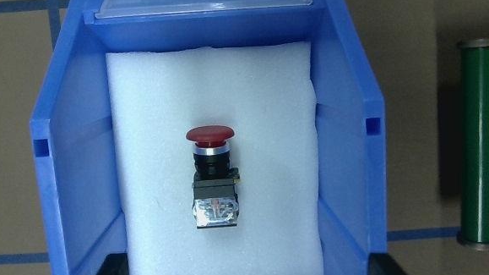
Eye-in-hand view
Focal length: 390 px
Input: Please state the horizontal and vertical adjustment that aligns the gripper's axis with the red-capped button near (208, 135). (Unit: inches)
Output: Move the gripper 0.9in left and 1.2in up.
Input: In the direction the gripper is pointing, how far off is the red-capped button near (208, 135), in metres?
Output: 0.141m more.
